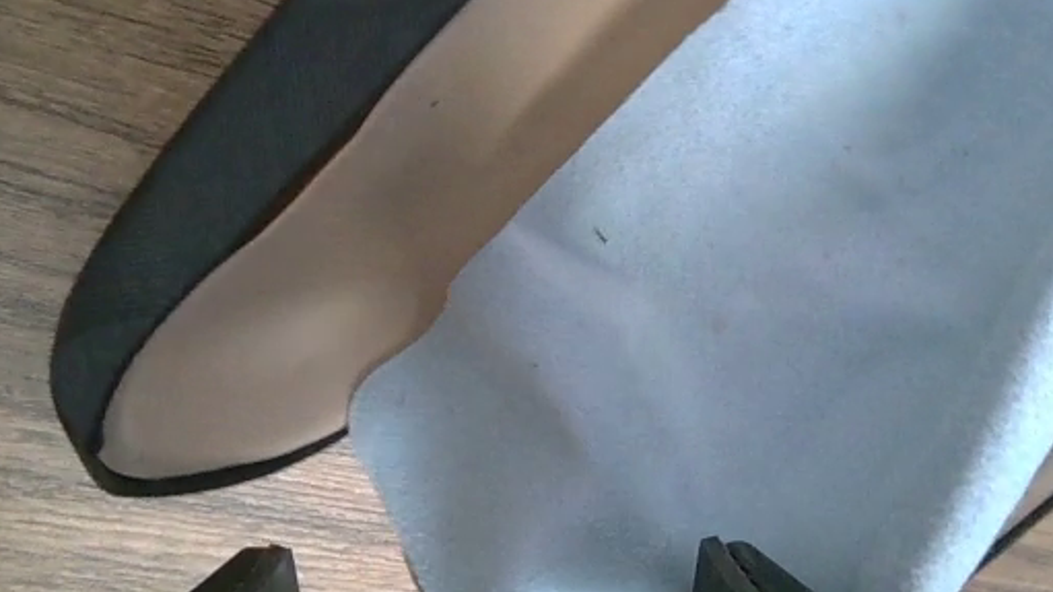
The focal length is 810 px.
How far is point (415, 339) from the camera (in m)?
0.11
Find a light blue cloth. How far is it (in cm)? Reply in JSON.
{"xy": [806, 312], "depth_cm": 11.1}
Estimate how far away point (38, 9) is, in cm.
9.1
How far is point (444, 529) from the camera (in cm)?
9.7
